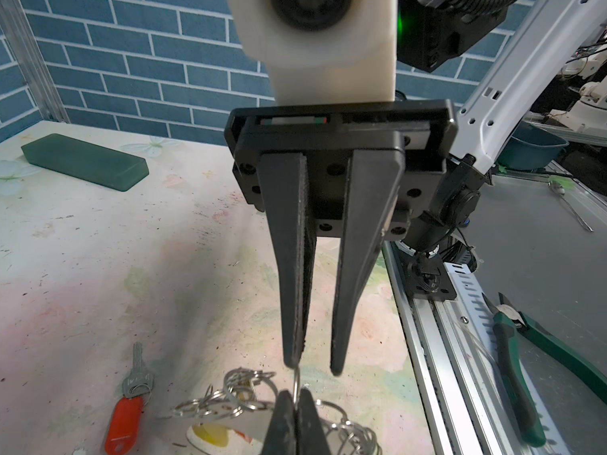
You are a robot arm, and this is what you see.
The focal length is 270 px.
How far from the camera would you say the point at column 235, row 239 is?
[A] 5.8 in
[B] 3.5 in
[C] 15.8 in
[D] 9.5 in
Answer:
C
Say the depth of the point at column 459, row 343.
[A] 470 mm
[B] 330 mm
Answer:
B
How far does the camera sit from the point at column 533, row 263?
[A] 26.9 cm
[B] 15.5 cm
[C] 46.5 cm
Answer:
C
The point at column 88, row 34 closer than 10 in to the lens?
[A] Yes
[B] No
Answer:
B
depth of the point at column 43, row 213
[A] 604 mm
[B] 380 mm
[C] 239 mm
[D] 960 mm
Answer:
B
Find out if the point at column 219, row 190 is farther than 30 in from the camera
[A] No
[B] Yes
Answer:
A
